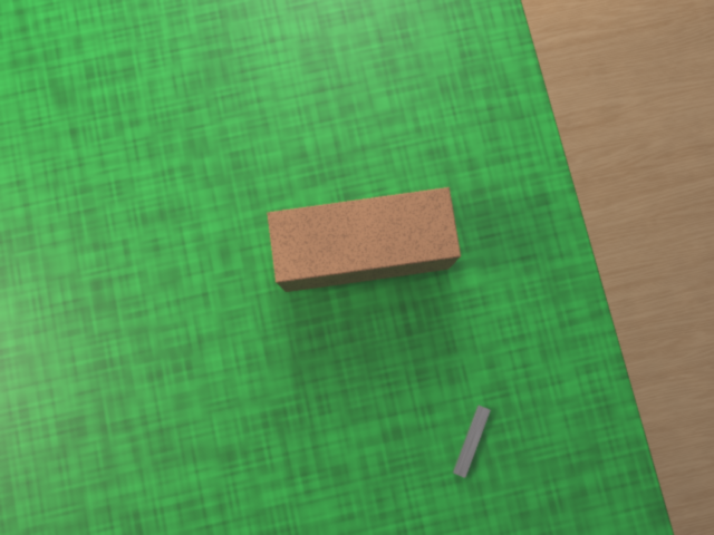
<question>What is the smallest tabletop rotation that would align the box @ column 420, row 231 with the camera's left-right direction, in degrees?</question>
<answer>8</answer>
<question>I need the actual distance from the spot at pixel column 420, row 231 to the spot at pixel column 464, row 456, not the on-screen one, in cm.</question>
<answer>20.3</answer>
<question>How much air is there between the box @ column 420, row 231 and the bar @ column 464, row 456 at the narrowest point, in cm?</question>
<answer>12.4</answer>
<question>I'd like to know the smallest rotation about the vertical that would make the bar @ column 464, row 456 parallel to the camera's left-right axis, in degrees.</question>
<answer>68</answer>
